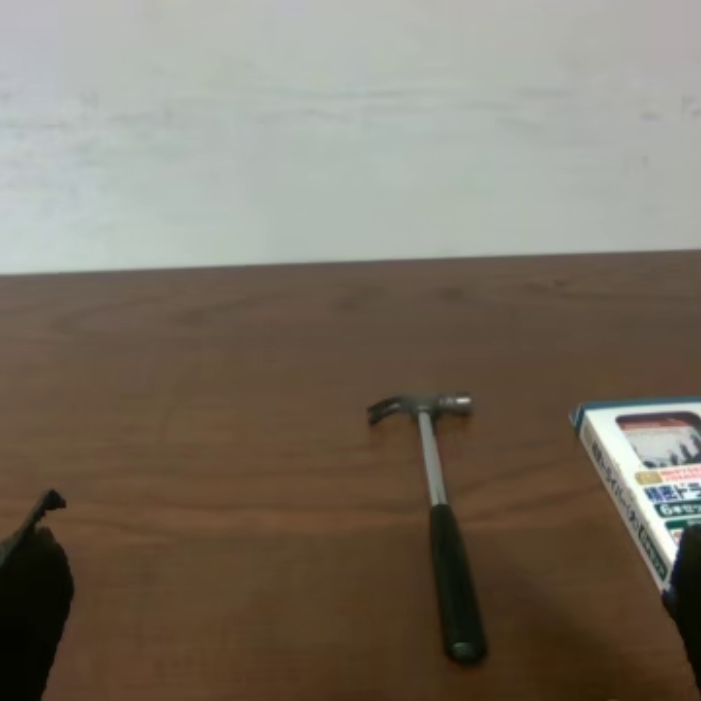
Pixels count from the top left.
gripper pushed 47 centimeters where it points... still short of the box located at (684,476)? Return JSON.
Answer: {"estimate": false}
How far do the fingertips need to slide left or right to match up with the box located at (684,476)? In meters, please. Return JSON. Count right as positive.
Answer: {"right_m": 0.160}
